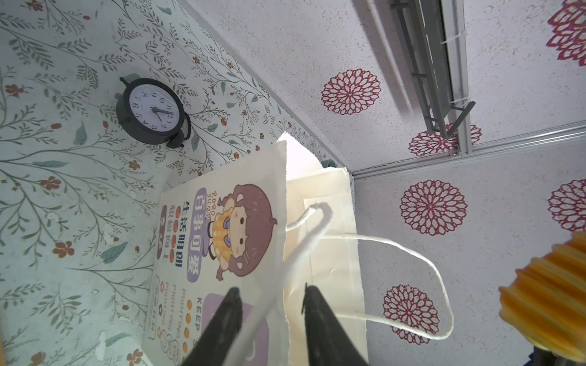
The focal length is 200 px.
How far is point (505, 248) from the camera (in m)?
0.63
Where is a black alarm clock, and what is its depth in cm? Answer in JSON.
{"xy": [151, 115], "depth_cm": 31.6}
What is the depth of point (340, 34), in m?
0.48
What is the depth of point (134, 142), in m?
0.32
